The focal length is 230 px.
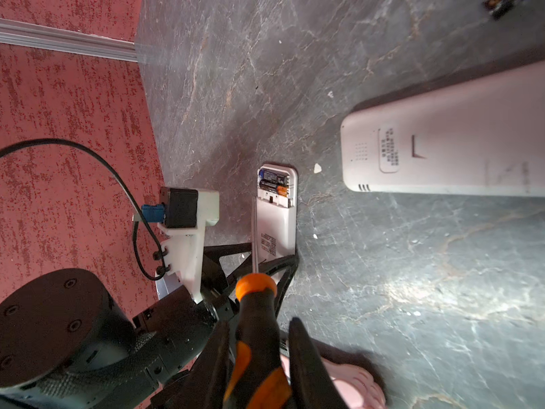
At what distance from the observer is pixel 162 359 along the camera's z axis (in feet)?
0.59

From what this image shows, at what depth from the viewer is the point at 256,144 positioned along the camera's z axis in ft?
0.91

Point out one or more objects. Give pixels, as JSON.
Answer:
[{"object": "orange-handled screwdriver", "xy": [255, 290]}]

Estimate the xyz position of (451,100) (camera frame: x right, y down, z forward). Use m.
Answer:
(0.092, -0.051, 0.124)

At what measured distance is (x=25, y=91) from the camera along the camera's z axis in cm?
49.7

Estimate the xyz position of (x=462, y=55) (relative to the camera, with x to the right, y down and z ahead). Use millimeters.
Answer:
(102, -76, 130)

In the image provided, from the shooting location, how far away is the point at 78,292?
0.440 feet

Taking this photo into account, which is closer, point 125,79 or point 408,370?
point 408,370

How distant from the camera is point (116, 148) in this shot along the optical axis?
1.966 ft

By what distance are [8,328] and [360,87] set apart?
0.859ft

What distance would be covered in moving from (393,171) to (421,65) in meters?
0.06

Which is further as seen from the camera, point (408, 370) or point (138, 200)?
point (138, 200)

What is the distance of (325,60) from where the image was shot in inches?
7.46

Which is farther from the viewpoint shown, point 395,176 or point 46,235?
point 46,235

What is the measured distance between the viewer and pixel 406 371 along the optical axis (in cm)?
18.9

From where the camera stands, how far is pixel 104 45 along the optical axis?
589 mm

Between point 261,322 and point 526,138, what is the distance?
0.14 metres

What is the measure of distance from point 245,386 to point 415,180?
5.37 inches
